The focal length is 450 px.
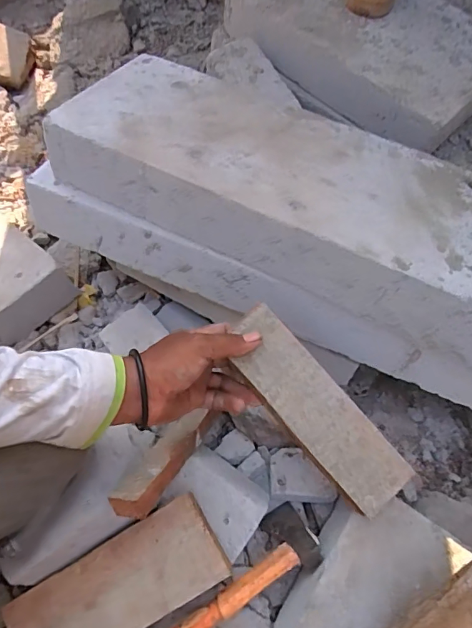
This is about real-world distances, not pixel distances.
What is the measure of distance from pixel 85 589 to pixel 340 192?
485 mm

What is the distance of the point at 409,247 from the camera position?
427 mm

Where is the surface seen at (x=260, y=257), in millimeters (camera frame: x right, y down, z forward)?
(25, -58, 478)

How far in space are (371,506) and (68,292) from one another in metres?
0.49

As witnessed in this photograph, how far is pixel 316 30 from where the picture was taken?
26.73 inches

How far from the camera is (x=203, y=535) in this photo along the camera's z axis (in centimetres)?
45.4

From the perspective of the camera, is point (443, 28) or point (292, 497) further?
point (443, 28)

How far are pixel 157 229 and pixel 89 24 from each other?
72.5cm

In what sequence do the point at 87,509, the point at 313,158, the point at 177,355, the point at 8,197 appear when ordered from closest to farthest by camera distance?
the point at 177,355 < the point at 87,509 < the point at 313,158 < the point at 8,197

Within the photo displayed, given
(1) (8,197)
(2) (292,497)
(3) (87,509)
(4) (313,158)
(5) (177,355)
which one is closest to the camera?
(5) (177,355)

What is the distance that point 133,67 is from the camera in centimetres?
57.5

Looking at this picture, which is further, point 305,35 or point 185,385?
point 305,35

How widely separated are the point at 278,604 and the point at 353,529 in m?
0.13

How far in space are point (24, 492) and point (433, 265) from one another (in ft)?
1.34

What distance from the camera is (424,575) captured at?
0.46 m

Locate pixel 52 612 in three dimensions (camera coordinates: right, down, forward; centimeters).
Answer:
(-19.1, 30.9, 44.8)

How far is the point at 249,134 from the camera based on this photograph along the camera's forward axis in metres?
0.51

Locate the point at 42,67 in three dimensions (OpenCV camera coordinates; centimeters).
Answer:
(-41.4, -52.3, 95.4)

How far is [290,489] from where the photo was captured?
533 mm

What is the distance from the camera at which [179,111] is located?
1.728ft

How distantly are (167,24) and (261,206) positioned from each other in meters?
0.84

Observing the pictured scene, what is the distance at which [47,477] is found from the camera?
381 millimetres

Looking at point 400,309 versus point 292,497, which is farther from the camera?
point 292,497
